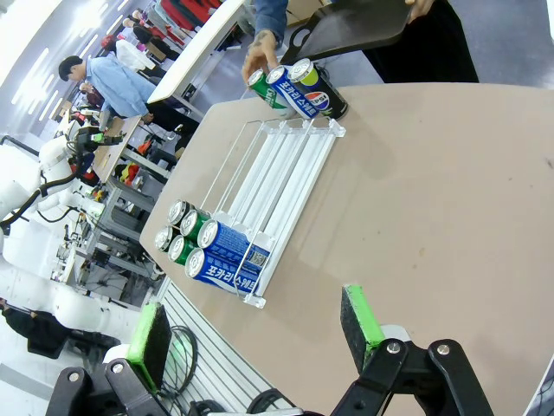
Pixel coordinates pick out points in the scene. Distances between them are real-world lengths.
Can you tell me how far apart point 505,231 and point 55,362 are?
12.548 feet

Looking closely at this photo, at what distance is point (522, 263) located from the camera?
0.300m

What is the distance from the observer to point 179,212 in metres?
0.603

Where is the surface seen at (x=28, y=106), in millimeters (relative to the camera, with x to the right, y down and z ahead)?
(-3836, -1709, 3516)

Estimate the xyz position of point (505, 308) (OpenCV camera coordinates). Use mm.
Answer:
(269, 107, 295)

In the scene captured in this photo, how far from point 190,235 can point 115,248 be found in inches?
102.65

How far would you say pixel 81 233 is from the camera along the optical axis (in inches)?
103.81

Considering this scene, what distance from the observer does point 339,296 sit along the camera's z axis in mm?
463

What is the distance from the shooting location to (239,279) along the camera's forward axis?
21.11 inches

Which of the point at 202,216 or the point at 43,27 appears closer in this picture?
the point at 202,216

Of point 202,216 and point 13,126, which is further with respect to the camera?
point 13,126

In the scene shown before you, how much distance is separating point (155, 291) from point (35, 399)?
5.244 feet

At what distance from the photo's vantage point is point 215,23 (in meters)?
1.947

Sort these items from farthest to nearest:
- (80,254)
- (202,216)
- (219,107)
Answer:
1. (80,254)
2. (219,107)
3. (202,216)

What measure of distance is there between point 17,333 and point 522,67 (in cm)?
455.4

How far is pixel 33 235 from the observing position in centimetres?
230.6

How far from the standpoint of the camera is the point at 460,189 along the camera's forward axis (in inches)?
15.62

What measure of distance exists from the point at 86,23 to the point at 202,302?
518.7cm

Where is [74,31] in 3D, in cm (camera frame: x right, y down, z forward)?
(-317.2, -288.9, 353.5)

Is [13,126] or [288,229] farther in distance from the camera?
[13,126]

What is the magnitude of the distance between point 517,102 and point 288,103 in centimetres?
50.3

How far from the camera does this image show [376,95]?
0.583 meters

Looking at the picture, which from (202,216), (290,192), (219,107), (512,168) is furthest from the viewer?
(219,107)
